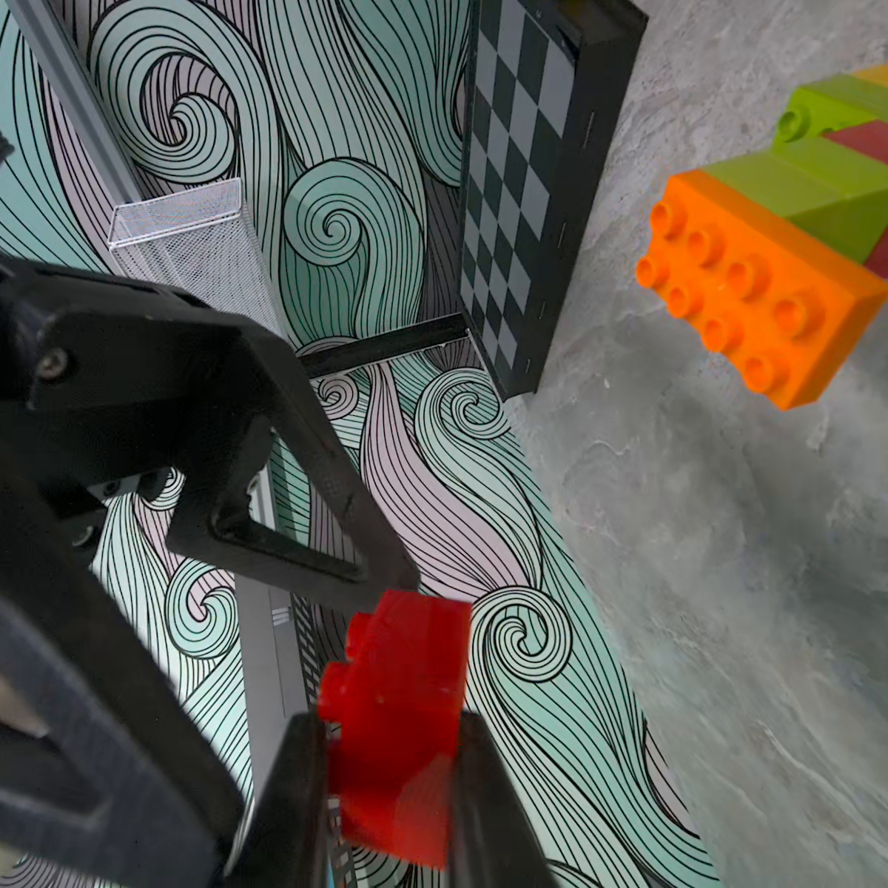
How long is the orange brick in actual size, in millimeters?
61 mm
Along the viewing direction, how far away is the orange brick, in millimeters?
120 mm
